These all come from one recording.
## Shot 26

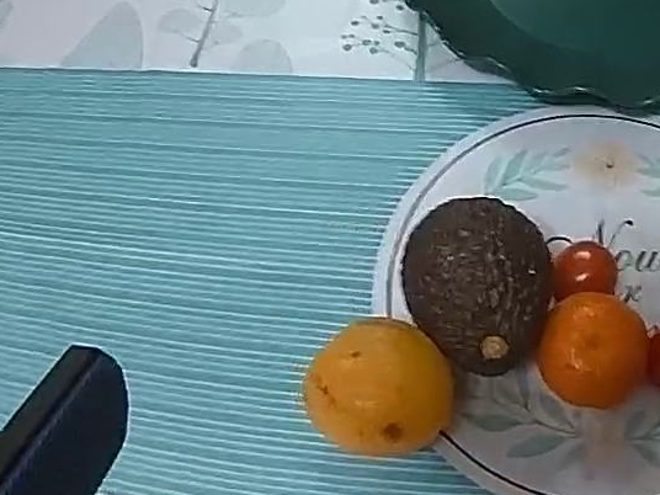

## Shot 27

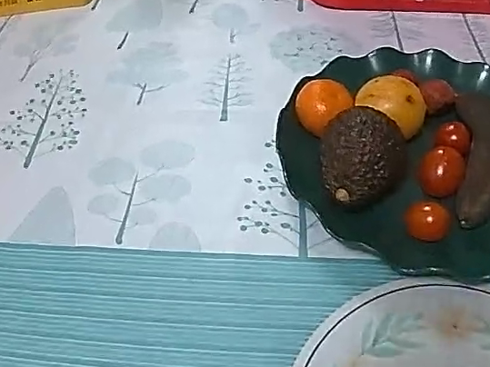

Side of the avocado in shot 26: right.
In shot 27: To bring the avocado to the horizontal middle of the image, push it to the left.
